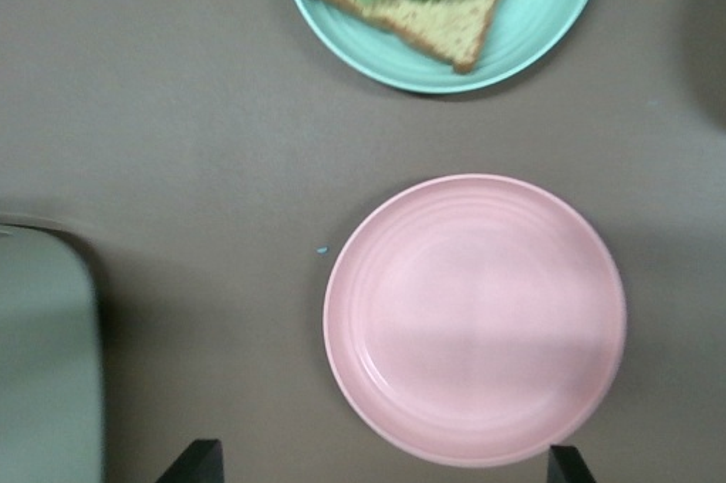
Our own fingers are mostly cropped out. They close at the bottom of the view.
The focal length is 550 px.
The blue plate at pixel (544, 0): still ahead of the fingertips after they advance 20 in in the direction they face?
no
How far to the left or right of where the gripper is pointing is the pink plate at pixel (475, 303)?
right by 4.8 cm
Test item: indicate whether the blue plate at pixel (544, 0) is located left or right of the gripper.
right
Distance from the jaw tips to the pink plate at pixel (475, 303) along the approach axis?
22.5 cm
